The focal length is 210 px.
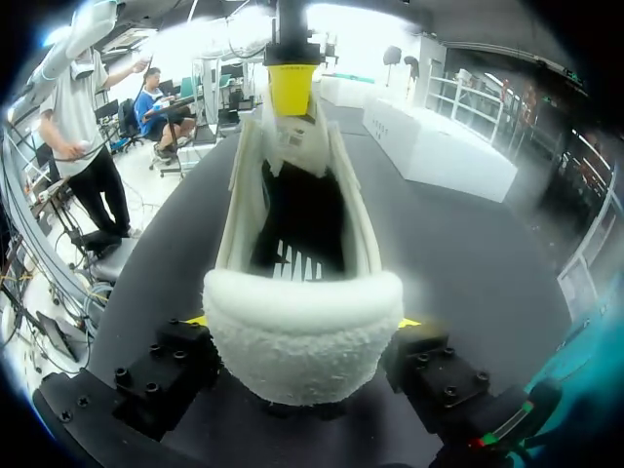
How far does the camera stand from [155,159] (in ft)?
6.859

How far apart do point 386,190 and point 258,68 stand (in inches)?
156.52

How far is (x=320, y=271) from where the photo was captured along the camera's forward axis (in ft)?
0.428

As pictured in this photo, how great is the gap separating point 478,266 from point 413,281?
10.8 cm

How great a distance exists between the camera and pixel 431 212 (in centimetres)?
25.0

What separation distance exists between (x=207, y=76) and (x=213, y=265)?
2.103 metres

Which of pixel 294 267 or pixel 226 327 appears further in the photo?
pixel 294 267

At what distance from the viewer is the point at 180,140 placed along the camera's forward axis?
177.2 centimetres

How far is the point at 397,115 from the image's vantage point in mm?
320

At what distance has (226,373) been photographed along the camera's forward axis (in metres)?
0.109

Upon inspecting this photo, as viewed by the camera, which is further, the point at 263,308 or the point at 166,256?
the point at 166,256

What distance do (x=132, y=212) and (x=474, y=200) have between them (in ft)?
7.260

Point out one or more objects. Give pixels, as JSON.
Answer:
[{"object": "tongue", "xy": [292, 145]}]

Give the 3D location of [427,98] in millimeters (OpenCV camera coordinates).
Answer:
(2718, -3041, 3245)

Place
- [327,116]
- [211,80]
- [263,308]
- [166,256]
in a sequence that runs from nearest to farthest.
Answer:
[263,308], [166,256], [327,116], [211,80]

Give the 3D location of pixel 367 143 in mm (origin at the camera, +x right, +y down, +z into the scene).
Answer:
(140, -208, 422)

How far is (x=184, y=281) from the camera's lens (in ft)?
0.519

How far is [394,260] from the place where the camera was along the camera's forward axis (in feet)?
0.614
